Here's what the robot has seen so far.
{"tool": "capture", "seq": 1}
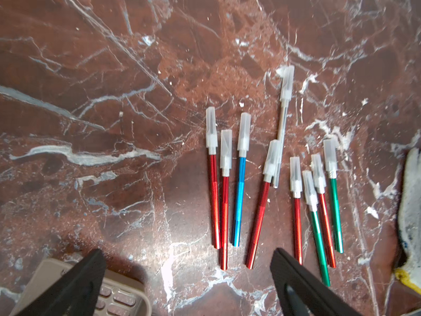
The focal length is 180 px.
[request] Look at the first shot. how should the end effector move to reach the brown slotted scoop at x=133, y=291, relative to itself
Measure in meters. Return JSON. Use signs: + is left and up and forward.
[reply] {"left_m": 0.045, "up_m": -0.074, "forward_m": 0.024}
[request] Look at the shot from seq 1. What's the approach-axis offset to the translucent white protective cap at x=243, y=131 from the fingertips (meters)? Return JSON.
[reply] {"result_m": 0.129}
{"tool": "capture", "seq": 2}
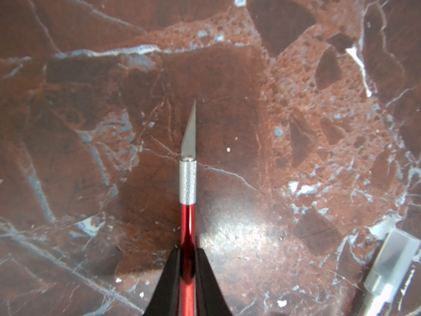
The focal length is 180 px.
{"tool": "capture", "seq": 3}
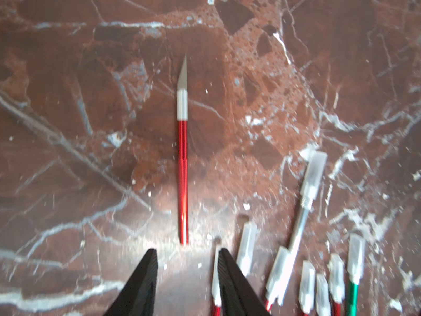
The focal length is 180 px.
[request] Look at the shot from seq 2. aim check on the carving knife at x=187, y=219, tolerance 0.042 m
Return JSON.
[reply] {"result": true}
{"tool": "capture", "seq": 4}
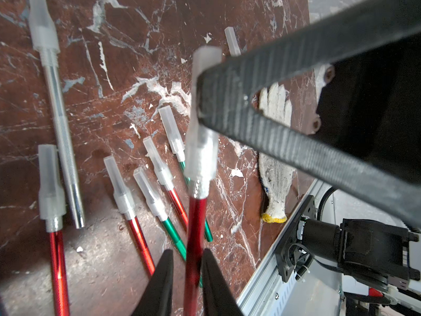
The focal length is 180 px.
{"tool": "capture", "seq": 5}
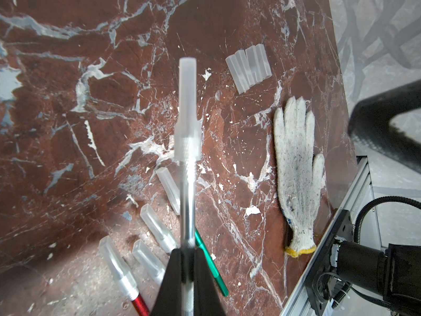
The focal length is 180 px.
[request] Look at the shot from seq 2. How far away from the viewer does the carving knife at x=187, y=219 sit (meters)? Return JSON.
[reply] {"result_m": 0.088}
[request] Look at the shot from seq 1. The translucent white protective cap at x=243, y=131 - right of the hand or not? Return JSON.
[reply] {"result": true}
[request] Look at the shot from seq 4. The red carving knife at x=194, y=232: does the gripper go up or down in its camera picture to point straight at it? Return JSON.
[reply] {"result": "up"}
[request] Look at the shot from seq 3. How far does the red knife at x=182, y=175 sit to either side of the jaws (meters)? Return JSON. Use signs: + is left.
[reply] {"left_m": 0.003}
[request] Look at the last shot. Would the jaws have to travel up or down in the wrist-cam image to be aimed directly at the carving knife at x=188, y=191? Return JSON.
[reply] {"result": "up"}
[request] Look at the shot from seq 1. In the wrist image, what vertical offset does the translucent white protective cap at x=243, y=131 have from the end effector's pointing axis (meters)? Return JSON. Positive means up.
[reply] {"up_m": 0.022}
